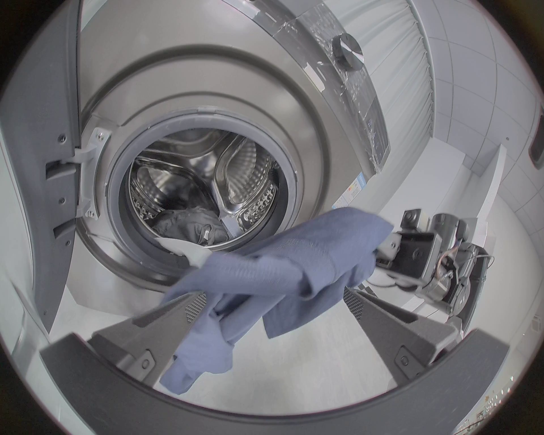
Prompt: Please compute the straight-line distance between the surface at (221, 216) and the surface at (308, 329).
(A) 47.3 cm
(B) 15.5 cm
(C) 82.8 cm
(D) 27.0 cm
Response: C

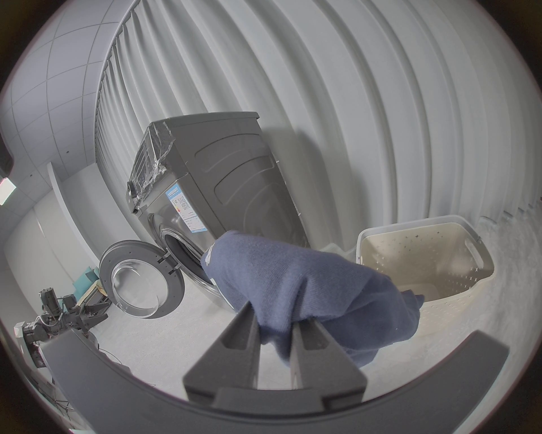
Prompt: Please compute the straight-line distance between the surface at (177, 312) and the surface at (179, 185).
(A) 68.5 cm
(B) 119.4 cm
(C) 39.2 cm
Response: B

